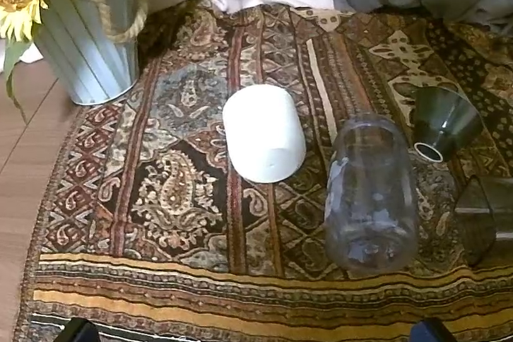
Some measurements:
Is the white cup located at (264, 139) narrow enough for the fingers, given they open to 100 millimetres? Answer in JSON.
=> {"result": true}
From where the camera sits, is the sunflower pot located at (88, 54) closer or farther than the smoky square cup located at (511, 218)? Answer in JSON.
=> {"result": "farther"}
Which way along the image's horizontal axis does the white cup located at (264, 139) need to go to meet the sunflower pot located at (88, 54)? Reply with left or right. Answer in JSON.
=> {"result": "left"}
Would a person carrying the sunflower pot located at (88, 54) over to the dark green cup located at (445, 120) have to move it toward the right or the left side of the photo? Answer in JSON.
=> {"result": "right"}
Across the image, toward the white cup located at (264, 139), which way does the smoky square cup located at (511, 218) need to go? Left or right? Answer in JSON.
=> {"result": "left"}
Compared to the sunflower pot located at (88, 54), which way vertically is the dark green cup located at (445, 120) in the image, down or up? Answer in JSON.
=> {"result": "down"}
To put the white cup located at (264, 139) at the sunflower pot located at (88, 54), which way in the frame must it move? Answer with up or down. Answer in JSON.
=> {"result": "up"}
For the smoky square cup located at (511, 218) to reach the sunflower pot located at (88, 54), which vertical direction in the image does it need to move? Answer in JSON.
=> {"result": "up"}
